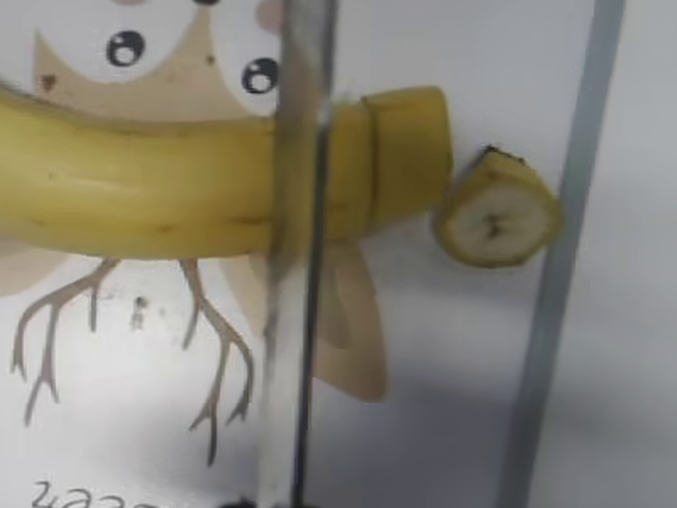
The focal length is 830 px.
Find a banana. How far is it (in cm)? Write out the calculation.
Position in the image: (498, 215)
Edges: (463, 261), (537, 175)
Size in pixels = √((537 − 463)² + (261 − 175)²) = 113 px
Actual size ≈ 2.8 cm
Distance from the camera = focal length × actual size / size in pixels = 830 × 2.8 / 113 = 20.6 cm
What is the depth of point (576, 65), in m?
0.226
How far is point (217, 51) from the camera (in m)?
0.228
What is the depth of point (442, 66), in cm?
22.7
